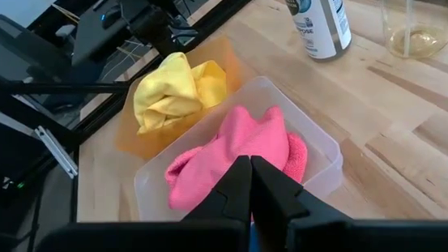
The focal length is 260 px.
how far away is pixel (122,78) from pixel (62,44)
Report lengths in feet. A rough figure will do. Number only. 7
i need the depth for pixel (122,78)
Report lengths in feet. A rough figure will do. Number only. 3
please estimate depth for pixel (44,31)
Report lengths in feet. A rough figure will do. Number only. 10
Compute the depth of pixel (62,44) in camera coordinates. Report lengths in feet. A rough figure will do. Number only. 8
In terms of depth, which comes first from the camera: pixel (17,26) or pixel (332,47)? pixel (332,47)
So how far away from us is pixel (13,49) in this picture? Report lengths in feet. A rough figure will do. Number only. 7
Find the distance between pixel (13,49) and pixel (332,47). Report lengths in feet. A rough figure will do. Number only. 8
